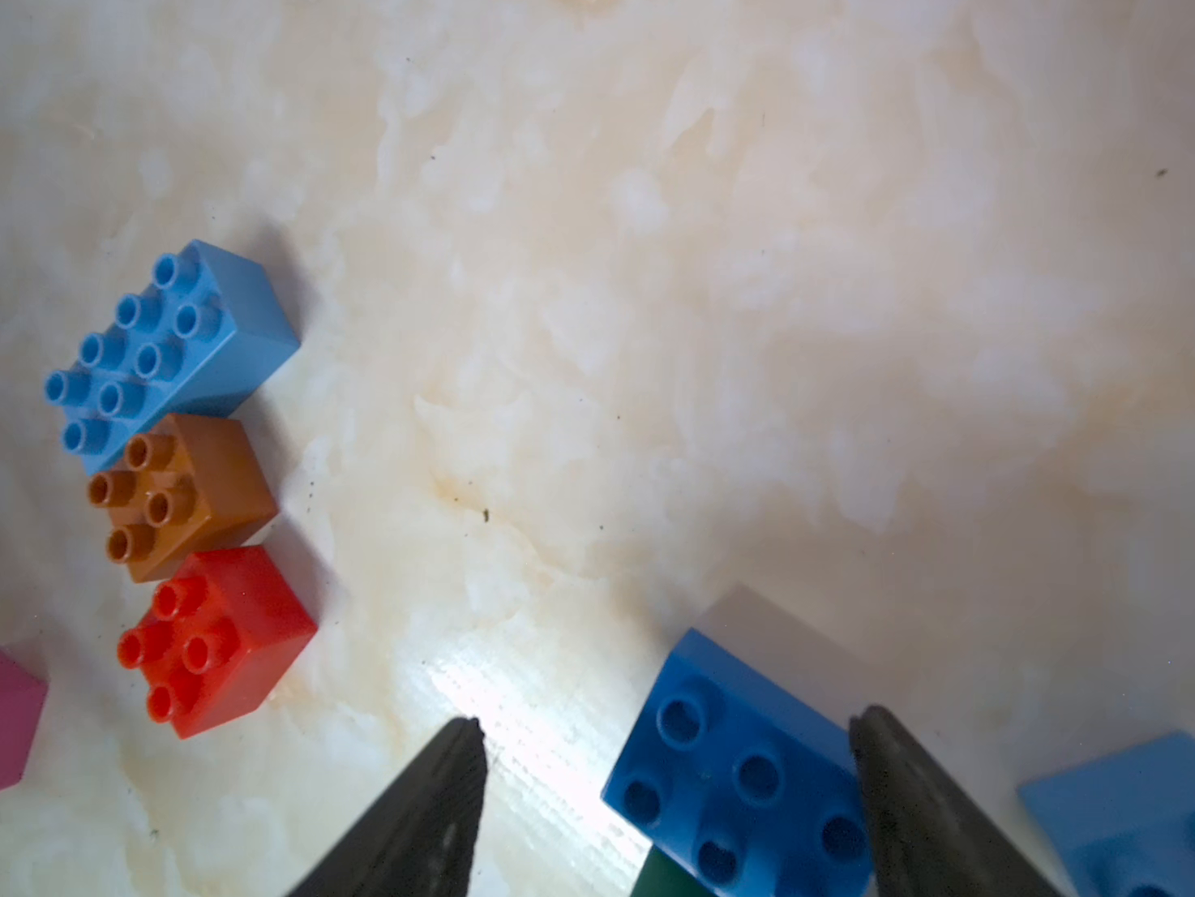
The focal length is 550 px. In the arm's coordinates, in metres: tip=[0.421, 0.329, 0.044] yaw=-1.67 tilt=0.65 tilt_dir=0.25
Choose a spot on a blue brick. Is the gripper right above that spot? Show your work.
Blue brick: at (743, 777)
Spot straight below the gripper: (687, 733)
Offset right in the image ~ 0.011 m
Offset up in the image ~ -0.006 m
Image right, in the arm's axes = (cos(yaw), sin(yaw)) = (cos(-1.67), sin(-1.67)) = (-0.099, -0.995)
Image up, in the arm's axes = (-sin(yaw), cos(yaw)) = (0.995, -0.099)
Move = offset right * image right + offset up * image up = 0.011 * (-0.099, -0.995) + (-0.006) * (0.995, -0.099) = (-0.007, -0.010) m
New position = tip + move = (0.421, 0.329) + (-0.007, -0.010) = (0.414, 0.319) m
Distance to move = sqrt((-0.007)**2 + (-0.010)**2) = 0.012 m
Lined up (within 0.02 m)? 0.012 < 0.02, so yes
